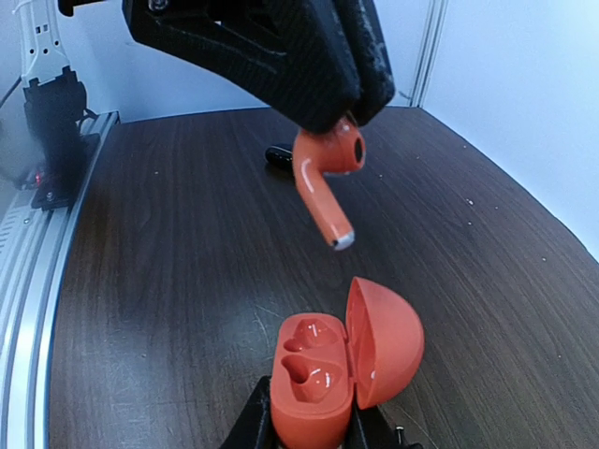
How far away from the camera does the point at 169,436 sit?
17.2 centimetres

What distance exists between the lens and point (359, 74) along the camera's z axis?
6.1 centimetres

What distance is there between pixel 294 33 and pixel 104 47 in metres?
0.632

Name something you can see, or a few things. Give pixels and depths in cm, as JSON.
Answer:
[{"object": "red charging case", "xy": [318, 383], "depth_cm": 7.2}, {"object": "red earbud", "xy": [313, 170], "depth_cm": 6.9}]

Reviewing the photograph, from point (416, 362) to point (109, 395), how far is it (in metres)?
0.230

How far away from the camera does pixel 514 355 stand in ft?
0.787

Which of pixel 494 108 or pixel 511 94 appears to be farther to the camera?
pixel 494 108

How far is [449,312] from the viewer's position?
27.7cm

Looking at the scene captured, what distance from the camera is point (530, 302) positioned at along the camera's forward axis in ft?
0.950

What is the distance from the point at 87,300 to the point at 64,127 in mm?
252

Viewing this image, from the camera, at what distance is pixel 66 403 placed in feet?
0.551

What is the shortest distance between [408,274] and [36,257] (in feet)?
1.331

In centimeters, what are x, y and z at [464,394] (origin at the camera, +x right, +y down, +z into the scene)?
(13.3, 14.3, 21.3)

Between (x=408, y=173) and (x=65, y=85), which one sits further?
(x=408, y=173)

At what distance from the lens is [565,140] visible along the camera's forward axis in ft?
1.331

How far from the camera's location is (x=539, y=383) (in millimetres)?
216

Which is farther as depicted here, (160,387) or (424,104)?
(424,104)

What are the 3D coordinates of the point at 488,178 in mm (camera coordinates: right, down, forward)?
(326, -78, 495)
